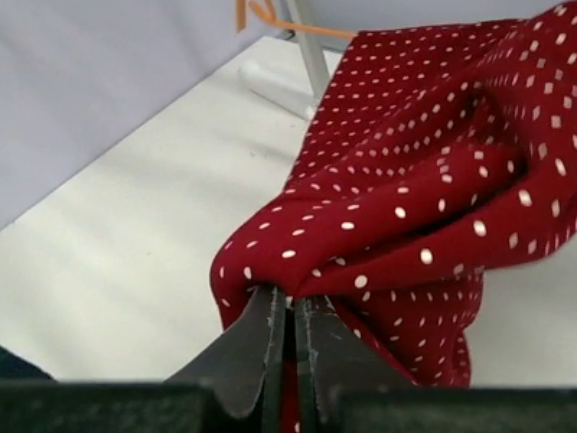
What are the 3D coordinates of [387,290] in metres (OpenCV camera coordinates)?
(0.026, 0.019, 0.144)

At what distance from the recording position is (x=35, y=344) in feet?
1.862

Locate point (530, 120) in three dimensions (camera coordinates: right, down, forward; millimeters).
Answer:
(78, -31, 178)

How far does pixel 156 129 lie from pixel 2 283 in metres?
0.286

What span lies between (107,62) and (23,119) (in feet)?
0.423

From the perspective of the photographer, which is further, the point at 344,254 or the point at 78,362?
the point at 78,362

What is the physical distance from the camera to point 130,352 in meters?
0.529

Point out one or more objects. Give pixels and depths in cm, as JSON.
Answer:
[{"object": "skirt", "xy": [460, 169], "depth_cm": 16.3}]

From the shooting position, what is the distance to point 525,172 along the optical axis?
0.166 metres

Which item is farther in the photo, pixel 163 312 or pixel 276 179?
pixel 276 179

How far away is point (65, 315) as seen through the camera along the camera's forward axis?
58.6cm

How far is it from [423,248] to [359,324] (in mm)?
25

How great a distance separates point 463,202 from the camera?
159mm

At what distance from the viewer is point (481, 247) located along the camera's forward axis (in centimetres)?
14.9

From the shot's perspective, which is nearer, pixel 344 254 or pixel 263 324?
pixel 263 324

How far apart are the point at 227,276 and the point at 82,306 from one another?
0.497 m

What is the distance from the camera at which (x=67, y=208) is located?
0.716m

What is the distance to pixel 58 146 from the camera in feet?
2.392
